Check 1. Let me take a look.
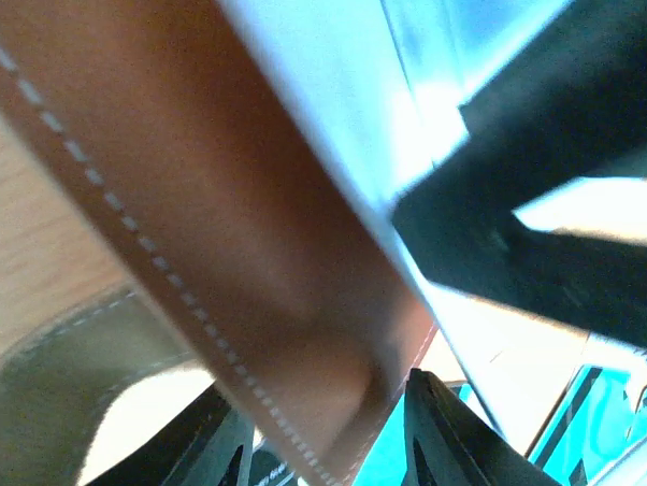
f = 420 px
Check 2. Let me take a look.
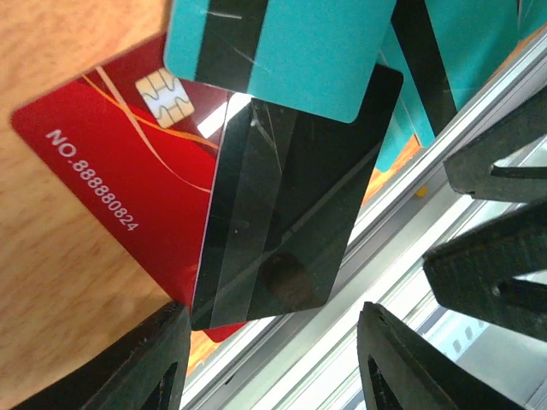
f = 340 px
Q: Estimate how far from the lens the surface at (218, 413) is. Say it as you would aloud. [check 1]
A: Seven centimetres
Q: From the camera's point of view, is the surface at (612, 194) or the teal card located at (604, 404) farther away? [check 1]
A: The teal card located at (604, 404)
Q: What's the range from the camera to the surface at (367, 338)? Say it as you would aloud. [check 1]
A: Nine centimetres
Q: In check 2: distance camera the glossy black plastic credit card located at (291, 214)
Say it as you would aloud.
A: Ten centimetres
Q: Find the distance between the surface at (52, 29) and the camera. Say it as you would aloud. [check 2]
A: Six centimetres
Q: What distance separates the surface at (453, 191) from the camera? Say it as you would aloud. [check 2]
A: Fifteen centimetres
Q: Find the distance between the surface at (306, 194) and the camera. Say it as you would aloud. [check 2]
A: Ten centimetres
